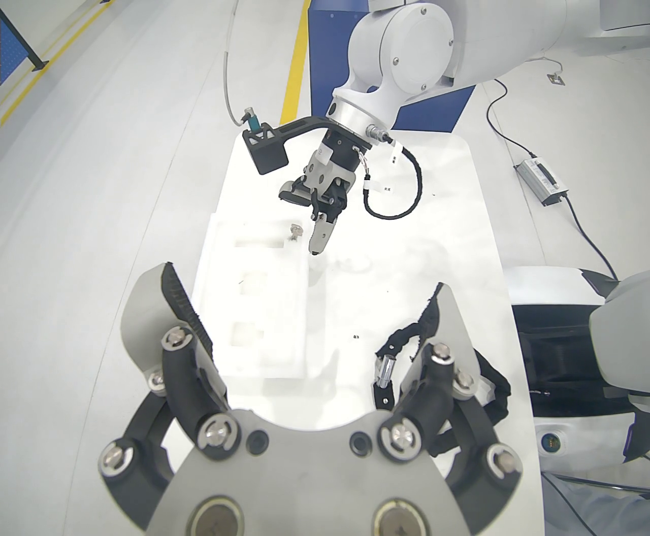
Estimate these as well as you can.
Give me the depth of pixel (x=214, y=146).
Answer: 1454 mm
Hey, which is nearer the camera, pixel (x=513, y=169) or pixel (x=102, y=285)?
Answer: Pixel (x=102, y=285)
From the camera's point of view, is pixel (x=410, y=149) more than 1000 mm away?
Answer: No
